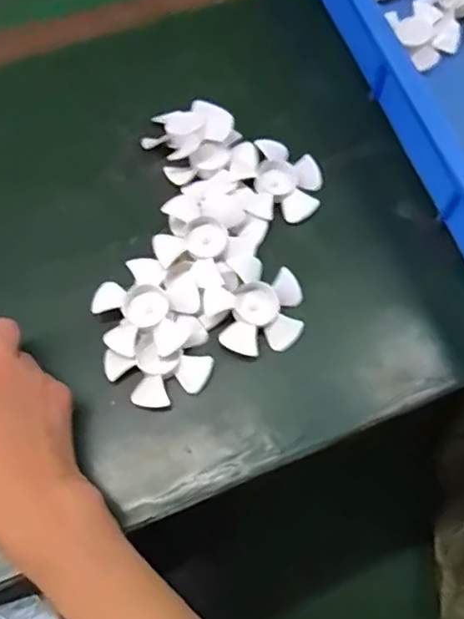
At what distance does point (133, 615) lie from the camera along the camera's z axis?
0.309 m

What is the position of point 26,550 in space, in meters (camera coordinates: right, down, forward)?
(-0.113, 0.134, 0.309)

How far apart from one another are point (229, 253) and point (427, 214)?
0.171m

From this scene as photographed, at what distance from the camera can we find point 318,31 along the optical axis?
532 millimetres

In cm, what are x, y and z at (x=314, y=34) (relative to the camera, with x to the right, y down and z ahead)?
(7.6, -25.0, 53.0)

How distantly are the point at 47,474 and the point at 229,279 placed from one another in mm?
189

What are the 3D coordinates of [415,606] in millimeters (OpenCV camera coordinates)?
(344, 558, 1025)

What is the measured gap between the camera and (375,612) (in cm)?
104.8

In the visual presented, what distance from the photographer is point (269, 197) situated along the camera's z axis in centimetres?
44.4

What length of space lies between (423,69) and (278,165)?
0.153 metres

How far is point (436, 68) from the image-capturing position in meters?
0.484

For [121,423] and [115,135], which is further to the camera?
[115,135]

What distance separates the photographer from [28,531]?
31.2 cm

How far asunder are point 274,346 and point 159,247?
0.361ft

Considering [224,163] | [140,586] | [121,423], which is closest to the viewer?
[140,586]

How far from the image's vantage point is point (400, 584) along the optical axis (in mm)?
1055

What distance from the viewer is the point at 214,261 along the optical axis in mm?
421

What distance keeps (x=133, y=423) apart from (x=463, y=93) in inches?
14.93

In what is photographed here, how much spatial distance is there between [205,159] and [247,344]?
0.516 feet

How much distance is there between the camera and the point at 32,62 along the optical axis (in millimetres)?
506

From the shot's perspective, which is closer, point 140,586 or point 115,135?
point 140,586

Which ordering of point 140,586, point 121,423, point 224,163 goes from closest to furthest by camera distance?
point 140,586, point 121,423, point 224,163
